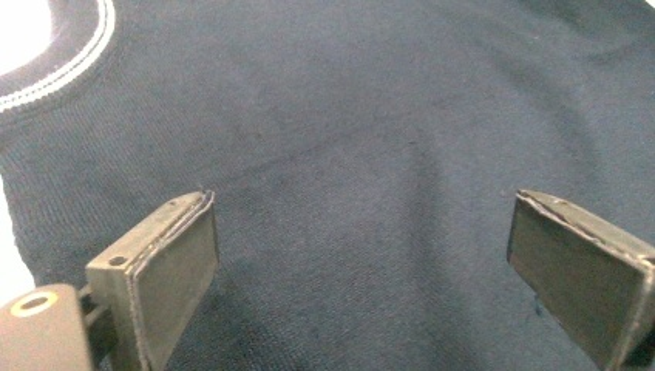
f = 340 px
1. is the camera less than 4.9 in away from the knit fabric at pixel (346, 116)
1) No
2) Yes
1
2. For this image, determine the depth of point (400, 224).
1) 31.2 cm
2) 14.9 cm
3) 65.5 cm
2
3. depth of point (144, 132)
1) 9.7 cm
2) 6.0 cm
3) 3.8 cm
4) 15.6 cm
4
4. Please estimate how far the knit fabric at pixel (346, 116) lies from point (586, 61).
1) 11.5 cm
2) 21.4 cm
2
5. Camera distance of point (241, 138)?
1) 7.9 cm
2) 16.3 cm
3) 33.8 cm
2
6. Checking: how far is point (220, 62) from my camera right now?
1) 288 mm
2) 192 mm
2
